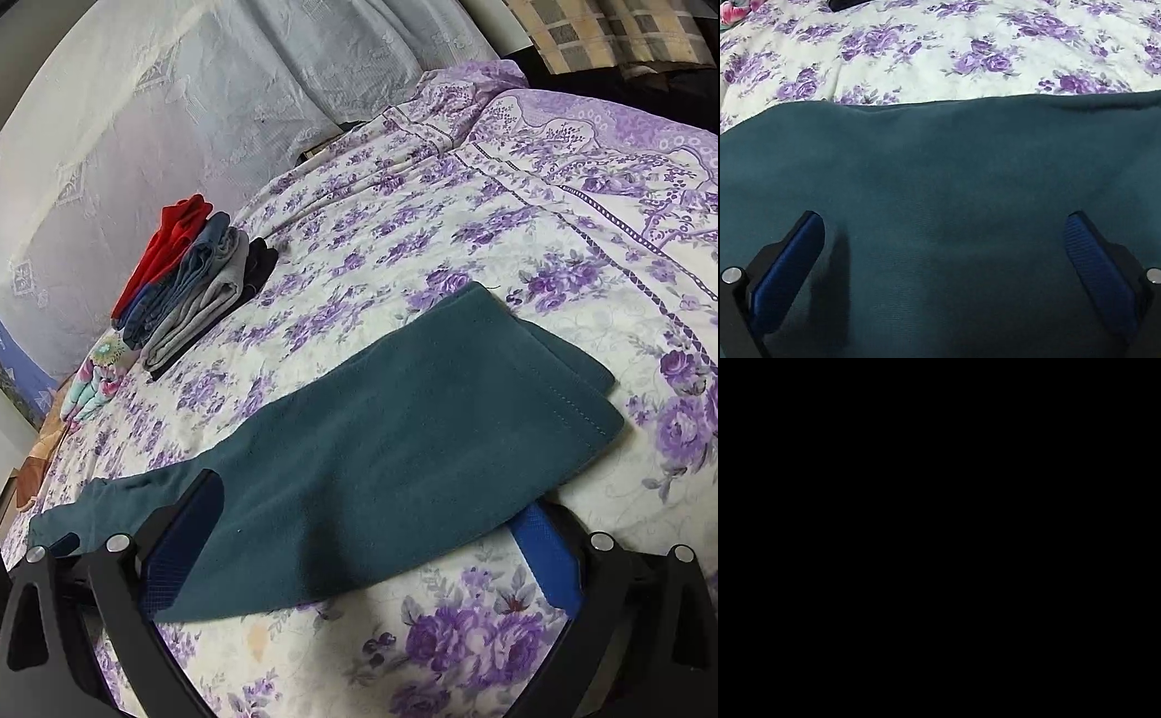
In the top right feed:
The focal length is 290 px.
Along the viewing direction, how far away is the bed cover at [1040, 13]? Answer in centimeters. 23.1 cm
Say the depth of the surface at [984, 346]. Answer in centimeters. 9.0 cm
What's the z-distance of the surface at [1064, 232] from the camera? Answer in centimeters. 10.7 cm
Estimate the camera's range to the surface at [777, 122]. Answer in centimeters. 16.5 cm
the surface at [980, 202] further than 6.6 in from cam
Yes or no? no
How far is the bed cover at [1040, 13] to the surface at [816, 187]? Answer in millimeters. 243 mm
